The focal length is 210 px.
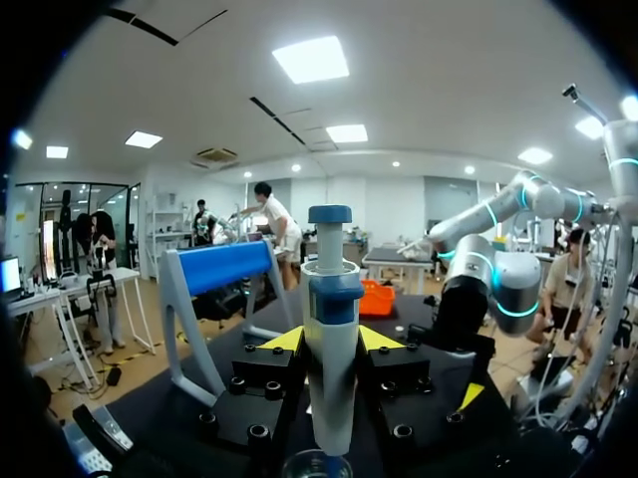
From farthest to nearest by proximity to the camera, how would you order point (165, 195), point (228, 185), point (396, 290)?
point (228, 185) → point (165, 195) → point (396, 290)

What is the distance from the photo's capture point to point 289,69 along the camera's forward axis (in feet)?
4.681

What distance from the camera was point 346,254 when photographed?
4245mm

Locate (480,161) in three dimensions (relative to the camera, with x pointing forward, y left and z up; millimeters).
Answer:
(3307, -3149, 1829)

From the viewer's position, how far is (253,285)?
1.724ft

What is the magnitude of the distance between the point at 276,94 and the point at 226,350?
2.561 meters

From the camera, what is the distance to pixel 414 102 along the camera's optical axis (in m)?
2.003

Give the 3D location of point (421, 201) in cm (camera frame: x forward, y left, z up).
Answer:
(517.3, -242.9, 127.2)

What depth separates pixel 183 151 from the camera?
3.047 m

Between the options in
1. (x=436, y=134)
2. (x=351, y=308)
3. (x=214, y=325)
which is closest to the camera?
(x=351, y=308)

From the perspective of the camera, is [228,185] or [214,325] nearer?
[214,325]

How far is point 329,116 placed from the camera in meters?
2.560

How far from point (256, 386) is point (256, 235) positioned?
2.649m

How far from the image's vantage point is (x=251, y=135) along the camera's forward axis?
3.015 metres

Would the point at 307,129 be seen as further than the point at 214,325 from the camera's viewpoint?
Yes

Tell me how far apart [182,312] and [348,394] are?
0.830 feet

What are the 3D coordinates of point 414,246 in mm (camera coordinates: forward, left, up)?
(2405, -1012, 35)

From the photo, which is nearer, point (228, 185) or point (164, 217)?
point (164, 217)

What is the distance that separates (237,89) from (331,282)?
2.610 meters

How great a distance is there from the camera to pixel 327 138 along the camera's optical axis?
11.157ft

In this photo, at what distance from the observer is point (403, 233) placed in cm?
531.7

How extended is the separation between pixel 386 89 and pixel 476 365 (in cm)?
259.0

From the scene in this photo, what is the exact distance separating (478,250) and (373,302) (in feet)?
1.409
